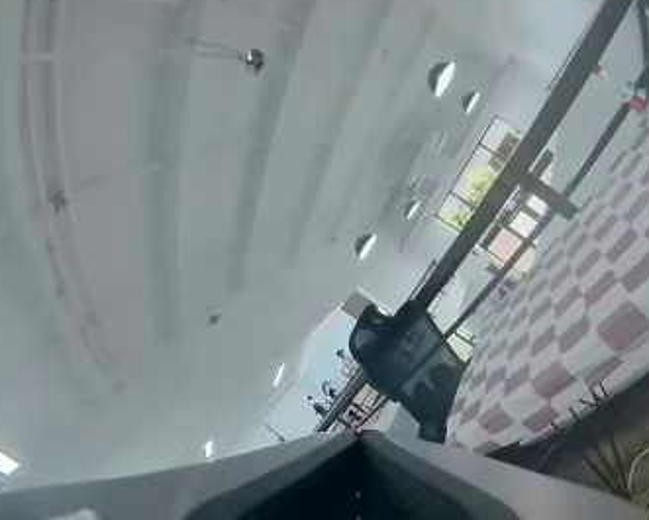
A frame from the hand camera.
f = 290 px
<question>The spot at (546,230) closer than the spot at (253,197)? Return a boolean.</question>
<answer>true</answer>
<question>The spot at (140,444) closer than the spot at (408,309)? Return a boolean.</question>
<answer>false</answer>
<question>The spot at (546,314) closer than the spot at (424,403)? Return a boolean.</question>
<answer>true</answer>
